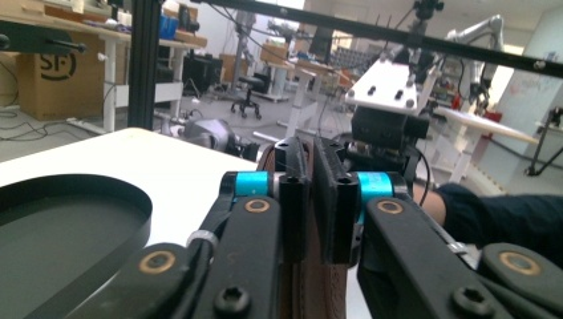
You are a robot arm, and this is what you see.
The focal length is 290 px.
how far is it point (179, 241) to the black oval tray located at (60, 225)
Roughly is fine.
12 centimeters.
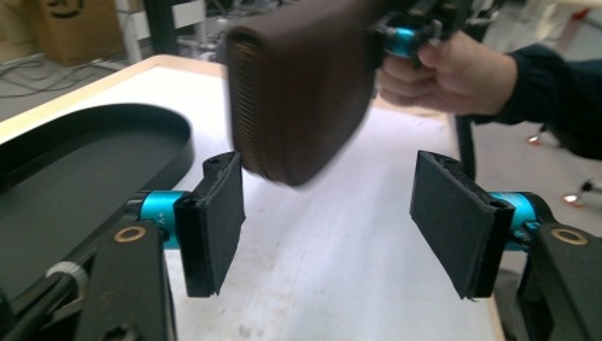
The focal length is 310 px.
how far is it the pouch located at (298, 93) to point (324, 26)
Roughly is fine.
3 centimeters.
